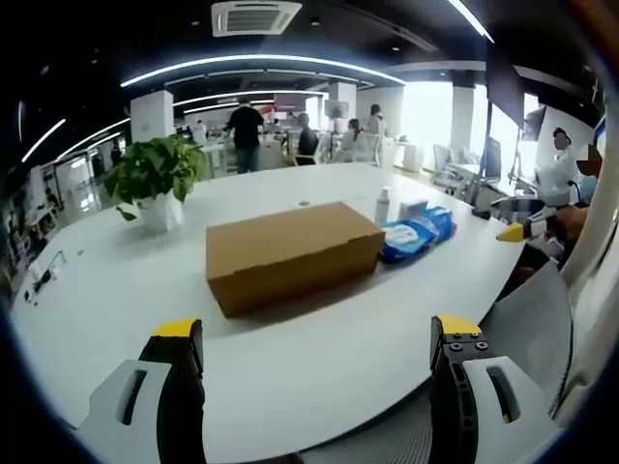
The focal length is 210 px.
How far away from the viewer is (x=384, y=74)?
4.029 meters

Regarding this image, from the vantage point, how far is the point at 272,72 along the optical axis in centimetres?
410.9

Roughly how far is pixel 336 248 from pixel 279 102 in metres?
3.417

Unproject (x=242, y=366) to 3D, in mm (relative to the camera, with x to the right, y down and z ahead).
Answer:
(-99, 181, 213)

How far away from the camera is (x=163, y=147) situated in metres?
0.382

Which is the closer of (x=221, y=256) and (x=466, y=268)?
(x=221, y=256)

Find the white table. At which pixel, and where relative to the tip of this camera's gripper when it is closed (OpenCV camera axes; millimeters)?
(309,358), offset (-7, 119, 109)

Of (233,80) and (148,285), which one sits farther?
(233,80)

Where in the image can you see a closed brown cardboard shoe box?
(290, 252)

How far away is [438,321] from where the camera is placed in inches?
3.69

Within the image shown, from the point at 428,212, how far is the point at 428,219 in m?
0.040

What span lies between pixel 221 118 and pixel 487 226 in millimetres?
6836

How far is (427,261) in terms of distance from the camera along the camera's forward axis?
0.413 meters

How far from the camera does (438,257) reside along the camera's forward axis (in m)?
0.424

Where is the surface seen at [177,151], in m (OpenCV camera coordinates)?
(-0.405, -0.229, 0.459)

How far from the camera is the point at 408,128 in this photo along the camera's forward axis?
4.830 m

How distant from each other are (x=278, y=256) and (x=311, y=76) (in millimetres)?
6391

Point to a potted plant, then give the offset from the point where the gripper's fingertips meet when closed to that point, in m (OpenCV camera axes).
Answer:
(155, 179), offset (-0.426, -0.185, 0.279)

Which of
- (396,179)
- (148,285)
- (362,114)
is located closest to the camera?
(148,285)

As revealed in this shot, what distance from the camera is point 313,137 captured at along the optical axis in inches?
105.14
